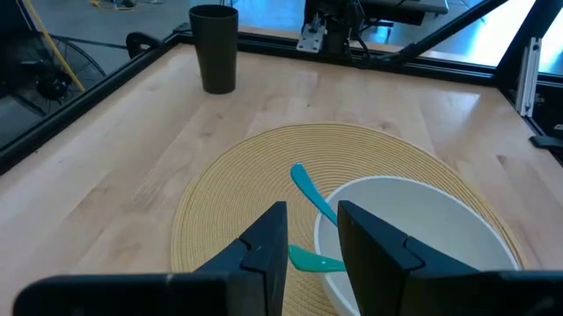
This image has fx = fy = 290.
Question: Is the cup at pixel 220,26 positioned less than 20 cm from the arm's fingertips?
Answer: no

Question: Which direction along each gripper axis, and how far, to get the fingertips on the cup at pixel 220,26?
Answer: left: 10.7 cm, up: 10.0 cm and forward: 37.1 cm

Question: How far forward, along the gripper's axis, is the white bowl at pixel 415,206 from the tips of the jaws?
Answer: about 14.1 cm

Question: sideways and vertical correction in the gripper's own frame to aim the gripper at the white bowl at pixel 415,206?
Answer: right: 11.4 cm and down: 7.7 cm

